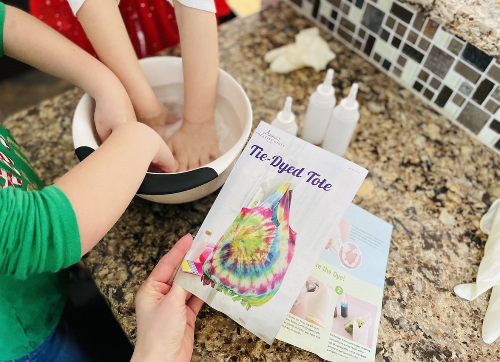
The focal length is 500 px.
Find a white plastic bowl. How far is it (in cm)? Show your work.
Location: (182, 179)
Opposite edges: (72, 127), (245, 143)
Size in pixels = sqrt((245 - 72)^2 + (143 - 127)^2) = 174 px
Physical size: about 27.0 cm
Depth = focal length * physical size / size in pixels = 500 * 27.0 / 174 = 77.6 cm
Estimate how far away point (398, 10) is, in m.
0.954
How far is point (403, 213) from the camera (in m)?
0.878
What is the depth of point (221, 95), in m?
0.910
